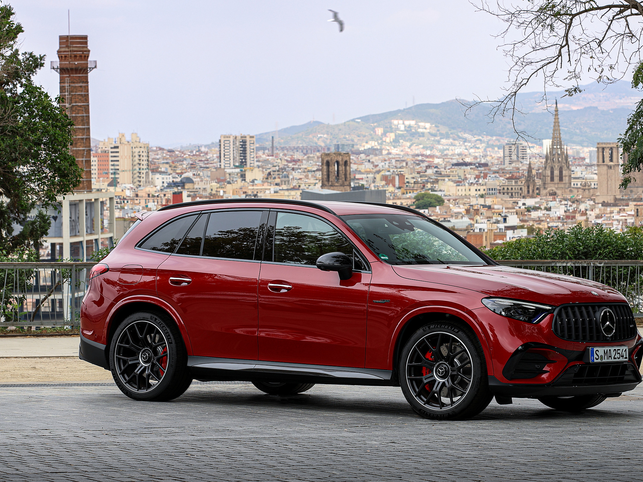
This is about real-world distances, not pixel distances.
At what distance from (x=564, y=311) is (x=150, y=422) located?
3.17 m

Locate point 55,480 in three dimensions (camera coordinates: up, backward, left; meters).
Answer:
(-1.29, -5.39, 1.43)

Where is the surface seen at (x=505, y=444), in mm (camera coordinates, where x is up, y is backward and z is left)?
(-1308, -6359, -1184)

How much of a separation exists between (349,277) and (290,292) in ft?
1.81

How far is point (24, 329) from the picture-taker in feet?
53.4

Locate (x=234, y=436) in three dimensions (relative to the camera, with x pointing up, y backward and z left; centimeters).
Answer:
(-134, -682, 59)

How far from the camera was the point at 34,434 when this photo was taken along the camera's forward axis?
700 centimetres

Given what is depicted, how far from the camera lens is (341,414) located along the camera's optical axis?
317 inches

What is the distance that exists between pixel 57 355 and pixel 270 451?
804 cm

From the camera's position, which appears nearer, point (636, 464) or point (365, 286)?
point (636, 464)

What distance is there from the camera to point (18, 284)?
16.3m

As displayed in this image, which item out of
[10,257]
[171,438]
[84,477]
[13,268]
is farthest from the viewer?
[10,257]

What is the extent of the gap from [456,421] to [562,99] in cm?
1551

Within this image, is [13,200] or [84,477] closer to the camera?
[84,477]

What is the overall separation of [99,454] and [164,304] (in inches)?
101

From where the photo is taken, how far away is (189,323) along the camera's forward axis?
8.49 m

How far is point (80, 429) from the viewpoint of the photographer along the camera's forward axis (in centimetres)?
722

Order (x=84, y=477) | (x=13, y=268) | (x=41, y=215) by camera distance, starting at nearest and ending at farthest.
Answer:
(x=84, y=477), (x=13, y=268), (x=41, y=215)

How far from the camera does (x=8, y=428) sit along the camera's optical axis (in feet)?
24.0

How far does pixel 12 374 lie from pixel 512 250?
37.5 feet

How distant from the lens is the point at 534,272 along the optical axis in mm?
7856

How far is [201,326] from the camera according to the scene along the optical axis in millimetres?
8427

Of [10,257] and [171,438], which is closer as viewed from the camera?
[171,438]
